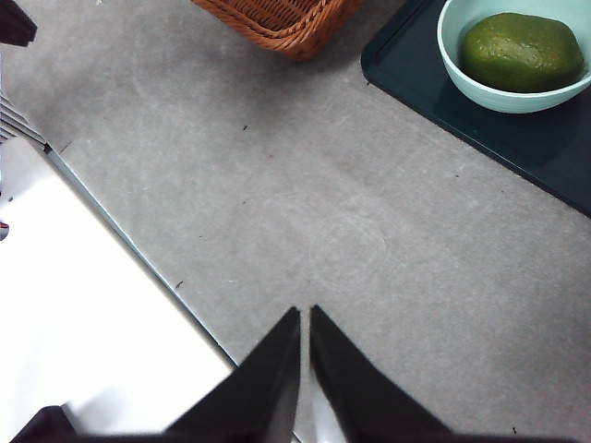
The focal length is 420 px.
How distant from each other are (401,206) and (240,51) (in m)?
0.239

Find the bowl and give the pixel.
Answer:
(512, 91)

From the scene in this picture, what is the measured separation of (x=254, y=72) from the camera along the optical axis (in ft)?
1.368

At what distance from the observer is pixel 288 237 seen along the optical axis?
1.145ft

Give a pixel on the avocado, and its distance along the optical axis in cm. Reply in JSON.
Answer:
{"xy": [522, 51], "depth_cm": 28.7}

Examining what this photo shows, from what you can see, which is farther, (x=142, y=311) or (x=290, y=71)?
(x=290, y=71)

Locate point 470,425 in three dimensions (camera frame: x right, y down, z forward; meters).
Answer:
(0.109, 0.133, 0.272)

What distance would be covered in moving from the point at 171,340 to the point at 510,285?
26.6 cm

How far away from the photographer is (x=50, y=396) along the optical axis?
0.361m

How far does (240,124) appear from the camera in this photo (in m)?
0.401

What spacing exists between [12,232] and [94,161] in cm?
11.2

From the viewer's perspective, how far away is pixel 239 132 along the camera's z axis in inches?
15.69

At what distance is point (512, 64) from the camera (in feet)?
0.956

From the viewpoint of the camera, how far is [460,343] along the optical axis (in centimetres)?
28.9

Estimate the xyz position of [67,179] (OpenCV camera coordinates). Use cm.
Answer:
(-24.9, -4.3, 44.5)

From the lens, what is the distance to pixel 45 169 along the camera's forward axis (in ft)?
1.484

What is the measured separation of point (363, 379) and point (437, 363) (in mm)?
233

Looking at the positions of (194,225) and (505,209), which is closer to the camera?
(505,209)

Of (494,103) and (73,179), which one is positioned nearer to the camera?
(494,103)
